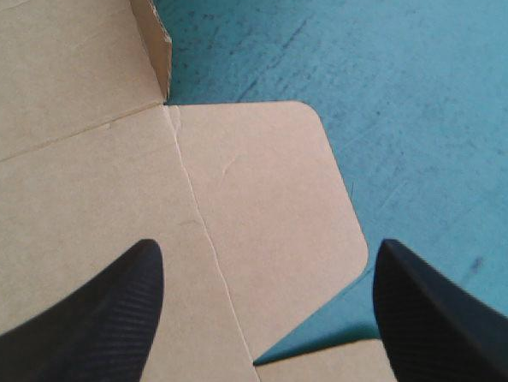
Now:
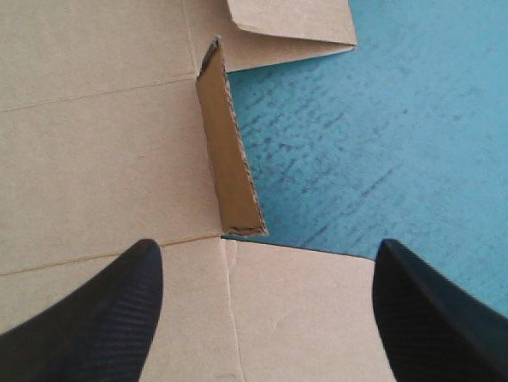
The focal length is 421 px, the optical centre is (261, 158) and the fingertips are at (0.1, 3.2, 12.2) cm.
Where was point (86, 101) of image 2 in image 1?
[25, 7]
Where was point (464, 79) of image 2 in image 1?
out of view
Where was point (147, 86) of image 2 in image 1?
out of view
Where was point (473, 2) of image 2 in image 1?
out of view
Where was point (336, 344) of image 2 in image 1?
[279, 179]
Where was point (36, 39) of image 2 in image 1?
out of view
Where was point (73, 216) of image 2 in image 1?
[31, 108]
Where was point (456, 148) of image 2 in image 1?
out of view
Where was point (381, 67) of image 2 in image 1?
out of view
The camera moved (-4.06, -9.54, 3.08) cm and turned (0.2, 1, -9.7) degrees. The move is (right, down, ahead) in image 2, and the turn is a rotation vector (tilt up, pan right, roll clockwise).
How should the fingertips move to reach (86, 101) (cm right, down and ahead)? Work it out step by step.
Same point in image 1: (25, 7)
Lens distortion: small
Without the rotation = (25, 7) rotated by (-0.2, -1, 9.7) degrees = (45, -31)
Parallax in y = -31 − 101 = -132 px
Pixels from centre = -31 − 158 = -189 px
Depth = (focal length × move down − pixels from centre × move ahead) ÷ parallax = (421 × (-9.54) − (-189) × 3.08) ÷ (-132) = (-4016.34 − (-582.12)) ÷ (-132) = -3434.22 ÷ (-132) = 26.0 cm
Right of the camera = (x − centre x) × depth ÷ focal length = (86 − 261) × 26.0 ÷ 421 = -10.8 cm
Down from the camera = (y − centre y) × depth ÷ focal length = (101 − 158) × 26.0 ÷ 421 = -3.5 cm
From the fingertips = (right, down, depth) − fingertips = (-10.8, -3.5, 26.0) − (0.1, 3.2, 12.2) = (-10.9, -6.7, 13.8) cm
Is that point where the fingertips would close? no
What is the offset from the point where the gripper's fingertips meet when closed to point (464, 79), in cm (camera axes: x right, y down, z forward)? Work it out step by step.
Same point in image 1: out of view, so can't triangulate
Estimated depth ≈ 26.9 cm
Right of the camera ≈ 12.8 cm
Down from the camera ≈ -5.0 cm
From the fingertips = (right, down, depth) − fingertips = (12.8, -5.0, 26.9) − (0.1, 3.2, 12.2) = (12.7, -8.2, 14.7) cm
Is that point where the fingertips would close? no
